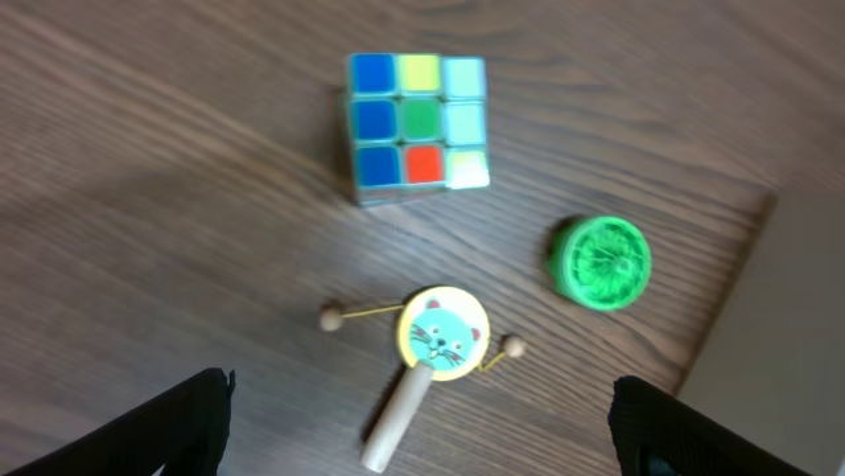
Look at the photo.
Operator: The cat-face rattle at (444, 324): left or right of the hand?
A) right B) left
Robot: A)
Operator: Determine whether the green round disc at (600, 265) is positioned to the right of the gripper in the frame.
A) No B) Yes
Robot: B)
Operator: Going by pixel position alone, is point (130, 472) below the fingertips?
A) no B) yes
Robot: B)
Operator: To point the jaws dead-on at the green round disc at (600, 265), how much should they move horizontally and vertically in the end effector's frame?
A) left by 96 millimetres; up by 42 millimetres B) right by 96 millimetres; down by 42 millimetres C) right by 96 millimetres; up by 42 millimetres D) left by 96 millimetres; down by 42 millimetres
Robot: B)
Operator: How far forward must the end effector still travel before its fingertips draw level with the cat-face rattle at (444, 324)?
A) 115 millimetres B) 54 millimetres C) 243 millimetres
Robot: A)
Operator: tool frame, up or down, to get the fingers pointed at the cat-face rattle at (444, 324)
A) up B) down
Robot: B)
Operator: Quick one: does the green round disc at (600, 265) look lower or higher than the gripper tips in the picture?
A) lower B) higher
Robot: B)
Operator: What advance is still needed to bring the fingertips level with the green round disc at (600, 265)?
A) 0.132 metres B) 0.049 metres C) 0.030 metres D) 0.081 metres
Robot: A)
